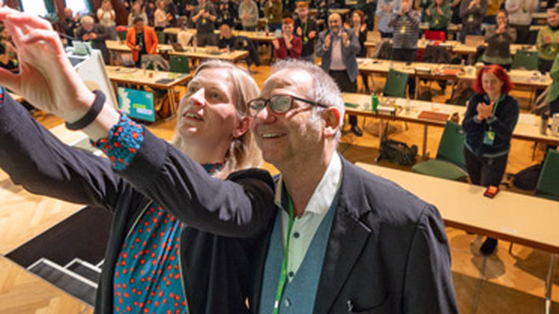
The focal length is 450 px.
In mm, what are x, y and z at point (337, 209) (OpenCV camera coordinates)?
(173, 154, 1323)

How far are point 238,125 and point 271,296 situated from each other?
23.8 inches

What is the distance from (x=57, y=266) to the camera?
13.4ft

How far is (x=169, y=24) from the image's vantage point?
559 inches

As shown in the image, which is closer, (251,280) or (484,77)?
(251,280)

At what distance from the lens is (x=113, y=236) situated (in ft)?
5.12

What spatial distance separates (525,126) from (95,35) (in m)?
8.74

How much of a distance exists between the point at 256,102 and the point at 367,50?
30.7 feet

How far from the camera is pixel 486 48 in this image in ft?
23.8

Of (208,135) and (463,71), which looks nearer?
(208,135)

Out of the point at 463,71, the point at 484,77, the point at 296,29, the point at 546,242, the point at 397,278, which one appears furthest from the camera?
the point at 296,29

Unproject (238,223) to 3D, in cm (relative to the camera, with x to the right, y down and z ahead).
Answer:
(-10, 17, 119)

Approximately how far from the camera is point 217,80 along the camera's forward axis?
5.20 feet

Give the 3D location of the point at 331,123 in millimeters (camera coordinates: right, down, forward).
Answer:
(160, -101, 1367)

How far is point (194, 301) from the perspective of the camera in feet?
4.71

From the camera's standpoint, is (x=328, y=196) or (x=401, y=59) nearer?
(x=328, y=196)

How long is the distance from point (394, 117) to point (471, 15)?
5191mm

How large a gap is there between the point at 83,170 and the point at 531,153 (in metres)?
6.26

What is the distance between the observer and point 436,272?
4.14 feet

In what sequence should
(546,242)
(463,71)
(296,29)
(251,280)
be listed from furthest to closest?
(296,29)
(463,71)
(546,242)
(251,280)

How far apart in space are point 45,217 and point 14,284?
4.47ft

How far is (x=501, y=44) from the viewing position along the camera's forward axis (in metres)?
6.96

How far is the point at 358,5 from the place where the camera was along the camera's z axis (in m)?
14.1
